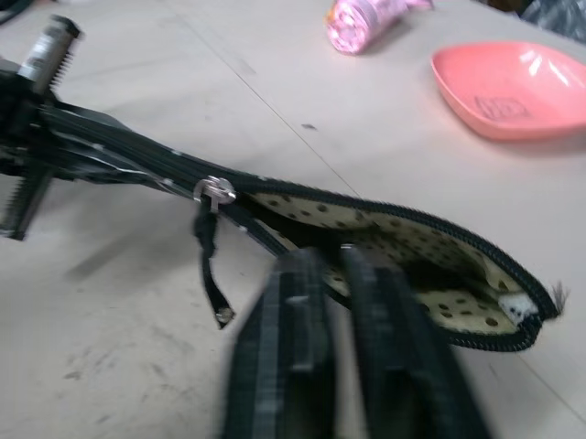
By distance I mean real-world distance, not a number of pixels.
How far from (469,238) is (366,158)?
0.20m

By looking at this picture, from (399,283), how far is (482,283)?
2.20 inches

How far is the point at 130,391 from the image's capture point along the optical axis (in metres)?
0.18

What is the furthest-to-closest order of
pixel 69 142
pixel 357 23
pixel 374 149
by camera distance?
pixel 357 23, pixel 374 149, pixel 69 142

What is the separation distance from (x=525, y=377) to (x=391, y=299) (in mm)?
170

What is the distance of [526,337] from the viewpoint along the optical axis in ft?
0.35

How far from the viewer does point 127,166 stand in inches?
6.36

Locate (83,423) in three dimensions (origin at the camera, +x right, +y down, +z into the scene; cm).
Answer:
(-9.9, 9.8, 17.4)

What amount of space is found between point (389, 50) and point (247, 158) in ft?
0.83

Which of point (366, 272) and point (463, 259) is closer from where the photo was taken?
point (366, 272)

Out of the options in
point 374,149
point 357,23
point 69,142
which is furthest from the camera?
point 357,23

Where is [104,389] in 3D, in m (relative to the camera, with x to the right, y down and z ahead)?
(-0.094, 0.086, 0.184)

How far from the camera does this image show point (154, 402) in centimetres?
18.0

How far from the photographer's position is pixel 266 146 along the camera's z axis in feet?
1.02

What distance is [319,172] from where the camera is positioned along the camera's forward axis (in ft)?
0.96

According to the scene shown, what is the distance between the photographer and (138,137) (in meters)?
0.15

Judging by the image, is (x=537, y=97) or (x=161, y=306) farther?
(x=537, y=97)

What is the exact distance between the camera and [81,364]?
7.57 inches

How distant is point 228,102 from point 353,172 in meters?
0.15

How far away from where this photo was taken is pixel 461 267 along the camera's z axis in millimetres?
118

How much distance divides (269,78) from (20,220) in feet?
0.91

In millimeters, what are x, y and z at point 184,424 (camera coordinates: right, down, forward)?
(-50, 98, 174)

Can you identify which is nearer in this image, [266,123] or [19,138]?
[19,138]
